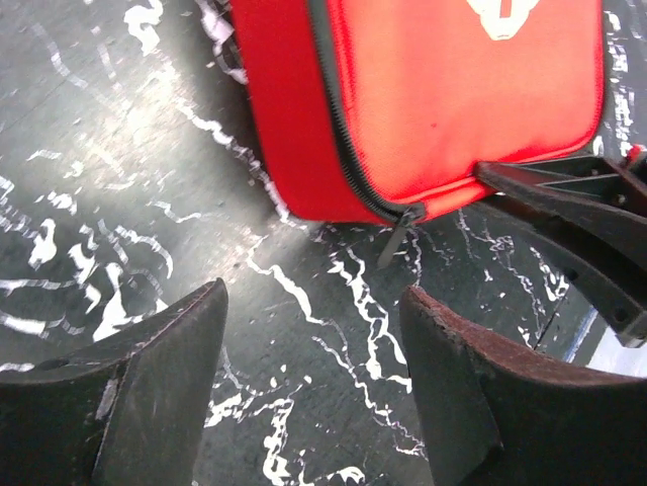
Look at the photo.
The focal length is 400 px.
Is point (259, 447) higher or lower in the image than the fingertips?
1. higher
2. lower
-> 2
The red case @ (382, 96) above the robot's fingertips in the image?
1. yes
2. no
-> 1
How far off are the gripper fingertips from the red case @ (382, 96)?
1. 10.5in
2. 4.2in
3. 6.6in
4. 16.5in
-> 2
